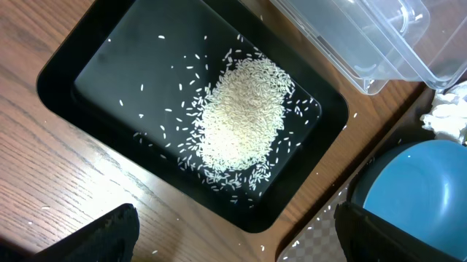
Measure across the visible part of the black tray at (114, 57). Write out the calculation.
Actual span ≈ 27.6 cm
Edge pixels: (83, 18), (317, 163)
Span in the image = √((317 - 83)² + (163 - 18)²) = 275 px
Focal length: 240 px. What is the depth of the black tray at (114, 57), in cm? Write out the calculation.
Depth = focal length × actual span / span in the image = 240 × 27.6 / 275 = 24.1 cm
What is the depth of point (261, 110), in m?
0.285
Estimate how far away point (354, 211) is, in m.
0.079
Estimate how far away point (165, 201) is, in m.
0.280
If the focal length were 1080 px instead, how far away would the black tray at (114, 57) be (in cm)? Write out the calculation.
Depth = focal length × actual span / span in the image = 1080 × 27.6 / 275 = 108.4 cm
